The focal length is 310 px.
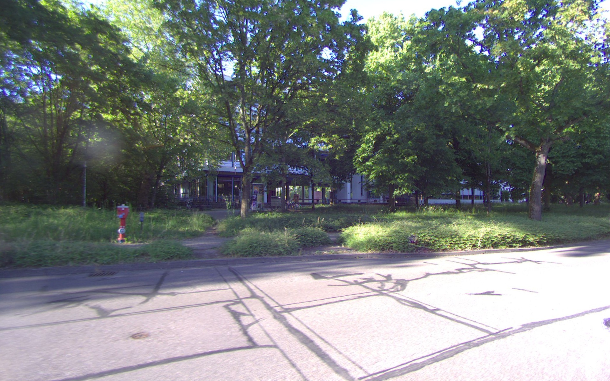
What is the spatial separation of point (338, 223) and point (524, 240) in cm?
718

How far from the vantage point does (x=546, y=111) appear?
498 inches

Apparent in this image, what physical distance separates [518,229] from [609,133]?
20626 millimetres

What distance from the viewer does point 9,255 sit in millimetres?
7203

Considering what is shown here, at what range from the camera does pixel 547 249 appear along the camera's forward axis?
388 inches

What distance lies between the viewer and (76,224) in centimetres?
1196

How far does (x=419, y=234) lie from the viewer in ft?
32.7

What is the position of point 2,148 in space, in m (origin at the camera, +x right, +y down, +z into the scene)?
(-17.82, -2.52, 18.30)

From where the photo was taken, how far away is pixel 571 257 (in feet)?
27.2

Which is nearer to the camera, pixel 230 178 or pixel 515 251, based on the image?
pixel 515 251

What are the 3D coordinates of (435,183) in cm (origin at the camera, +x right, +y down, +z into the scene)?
(893, -63, 2175)

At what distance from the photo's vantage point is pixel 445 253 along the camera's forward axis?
9.71 meters

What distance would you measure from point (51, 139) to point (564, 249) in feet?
90.0

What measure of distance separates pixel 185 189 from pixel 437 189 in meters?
48.9

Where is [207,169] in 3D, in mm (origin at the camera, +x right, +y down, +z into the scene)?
(-13814, -3166, 43182)

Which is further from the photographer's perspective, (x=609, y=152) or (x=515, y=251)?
(x=609, y=152)

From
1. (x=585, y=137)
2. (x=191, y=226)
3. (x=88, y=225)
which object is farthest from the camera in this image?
(x=585, y=137)

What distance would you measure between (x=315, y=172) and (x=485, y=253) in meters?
6.80

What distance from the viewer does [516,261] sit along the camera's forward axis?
795 centimetres

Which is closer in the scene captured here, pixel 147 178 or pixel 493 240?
pixel 493 240

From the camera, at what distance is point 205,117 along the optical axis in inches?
536

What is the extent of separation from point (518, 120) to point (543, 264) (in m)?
7.83

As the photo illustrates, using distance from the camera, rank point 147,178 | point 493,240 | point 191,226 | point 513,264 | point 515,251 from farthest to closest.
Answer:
point 147,178 → point 191,226 → point 493,240 → point 515,251 → point 513,264
